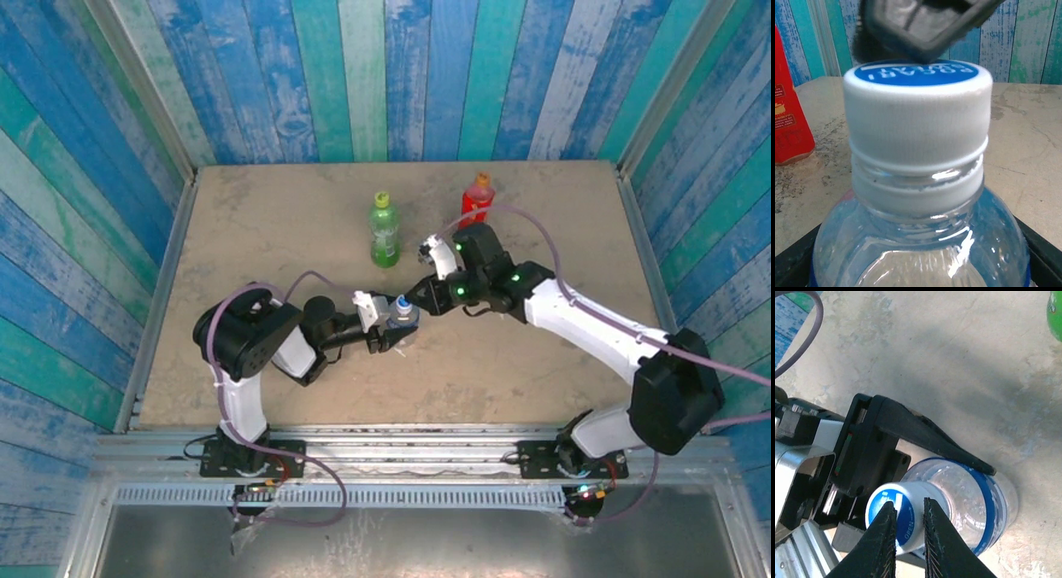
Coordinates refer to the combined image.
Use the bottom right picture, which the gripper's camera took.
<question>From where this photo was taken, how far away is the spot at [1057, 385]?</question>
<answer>Close to 23.1 centimeters.</answer>
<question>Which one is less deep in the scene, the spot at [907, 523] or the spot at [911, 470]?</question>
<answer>The spot at [907, 523] is closest.</answer>
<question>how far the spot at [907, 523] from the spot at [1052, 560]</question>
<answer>Somewhere around 17.4 centimeters.</answer>
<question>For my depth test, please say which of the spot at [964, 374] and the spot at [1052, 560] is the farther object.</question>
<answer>The spot at [964, 374].</answer>
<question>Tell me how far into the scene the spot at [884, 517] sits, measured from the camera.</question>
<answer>Roughly 7.6 centimeters from the viewpoint.</answer>
